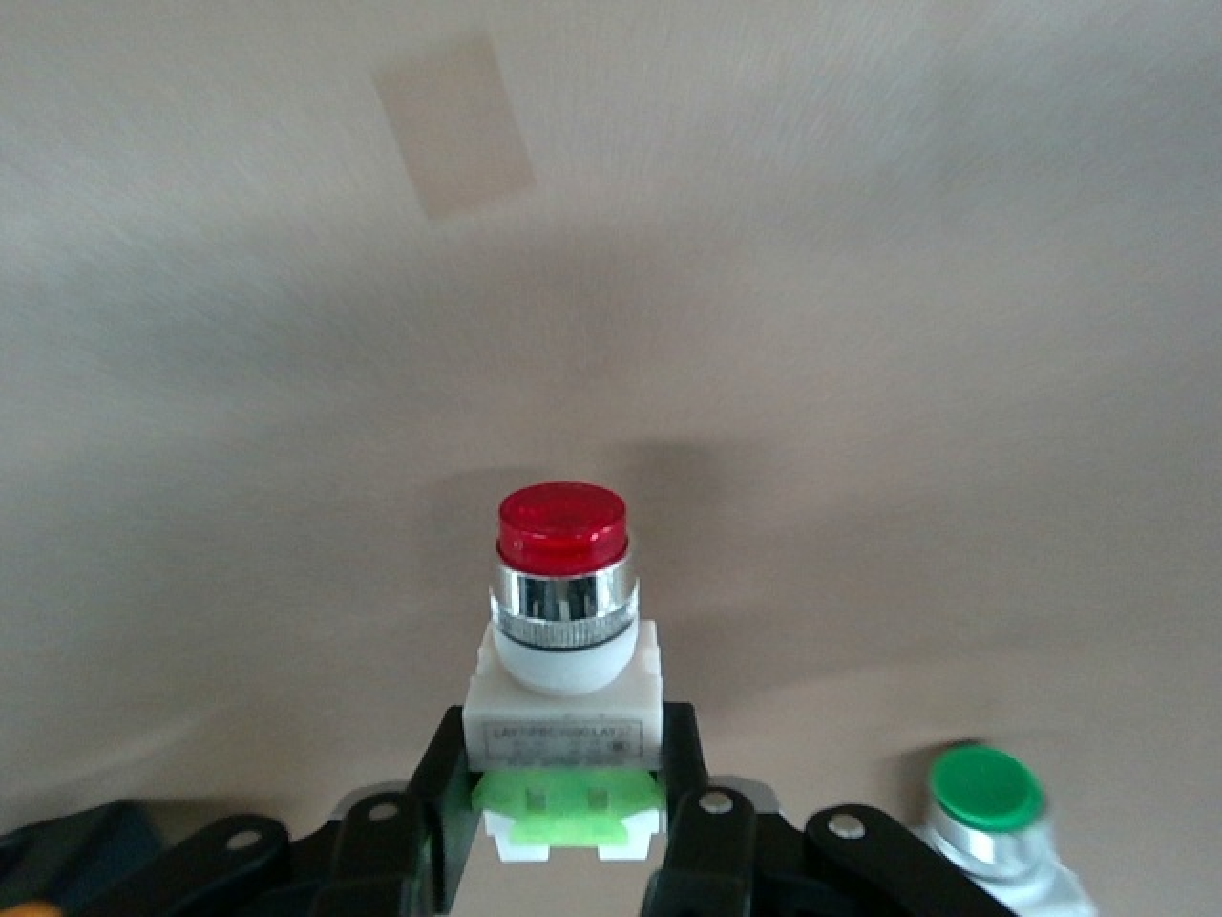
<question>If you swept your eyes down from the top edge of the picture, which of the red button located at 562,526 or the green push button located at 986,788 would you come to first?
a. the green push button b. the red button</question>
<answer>b.</answer>
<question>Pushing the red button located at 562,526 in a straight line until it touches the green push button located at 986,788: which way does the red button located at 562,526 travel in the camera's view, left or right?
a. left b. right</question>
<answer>b.</answer>
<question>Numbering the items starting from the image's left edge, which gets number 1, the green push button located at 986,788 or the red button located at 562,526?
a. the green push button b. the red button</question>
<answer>b.</answer>
